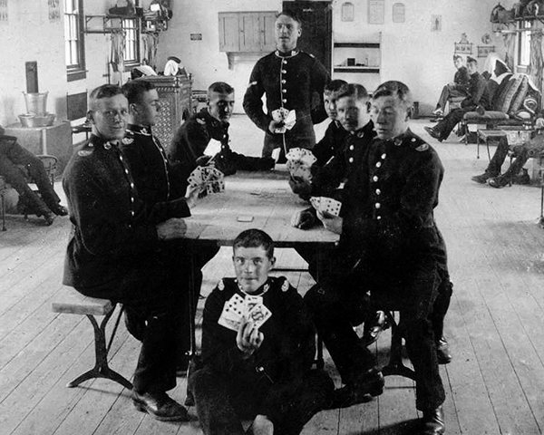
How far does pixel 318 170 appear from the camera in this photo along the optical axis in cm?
407

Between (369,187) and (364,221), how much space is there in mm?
266

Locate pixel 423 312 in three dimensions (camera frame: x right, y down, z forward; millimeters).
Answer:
(642, 400, 3197)

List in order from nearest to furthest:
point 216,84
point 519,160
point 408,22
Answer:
point 216,84 < point 519,160 < point 408,22

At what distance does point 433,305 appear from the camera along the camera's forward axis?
146 inches

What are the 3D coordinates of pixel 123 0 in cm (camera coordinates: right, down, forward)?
(-245, -359, 1250)

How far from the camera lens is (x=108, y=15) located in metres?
12.0

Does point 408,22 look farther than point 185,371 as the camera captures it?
Yes

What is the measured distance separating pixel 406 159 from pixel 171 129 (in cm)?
794

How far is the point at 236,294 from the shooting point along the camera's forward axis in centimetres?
295

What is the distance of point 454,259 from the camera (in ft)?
18.6

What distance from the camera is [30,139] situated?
8.16 m

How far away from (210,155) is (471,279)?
1999mm

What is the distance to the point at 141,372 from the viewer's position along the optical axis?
3275 mm

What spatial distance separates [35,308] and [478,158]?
755 centimetres

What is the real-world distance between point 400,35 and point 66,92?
7.77 metres

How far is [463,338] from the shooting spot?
13.6ft

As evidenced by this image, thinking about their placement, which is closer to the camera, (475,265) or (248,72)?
(475,265)

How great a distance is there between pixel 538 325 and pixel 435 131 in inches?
329

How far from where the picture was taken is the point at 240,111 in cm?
1630

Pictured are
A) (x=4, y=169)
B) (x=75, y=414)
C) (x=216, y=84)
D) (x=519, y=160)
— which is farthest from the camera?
(x=519, y=160)

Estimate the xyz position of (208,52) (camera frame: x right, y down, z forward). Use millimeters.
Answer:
(-1343, -3527, 16125)

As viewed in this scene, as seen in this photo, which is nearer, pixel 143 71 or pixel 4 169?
pixel 4 169
